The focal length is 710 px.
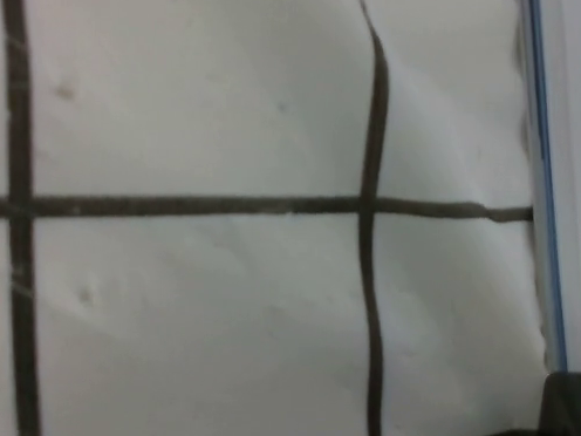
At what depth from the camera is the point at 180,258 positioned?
0.114m

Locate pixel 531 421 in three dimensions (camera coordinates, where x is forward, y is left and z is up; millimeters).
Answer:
(142, -49, -41)

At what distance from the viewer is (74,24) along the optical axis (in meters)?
0.108

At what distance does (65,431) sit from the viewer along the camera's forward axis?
0.104m

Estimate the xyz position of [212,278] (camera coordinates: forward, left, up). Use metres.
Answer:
(0.115, 0.013, -0.010)

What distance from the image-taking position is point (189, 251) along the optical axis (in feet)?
0.375

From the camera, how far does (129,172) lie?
111 millimetres

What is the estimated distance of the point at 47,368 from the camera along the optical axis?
10.3 cm

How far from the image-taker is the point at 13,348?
10.1 cm

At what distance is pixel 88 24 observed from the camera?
11.0cm

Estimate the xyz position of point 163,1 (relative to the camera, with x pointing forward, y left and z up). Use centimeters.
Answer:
(11.6, 2.0, 3.4)

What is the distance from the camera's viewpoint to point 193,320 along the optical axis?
0.113 m
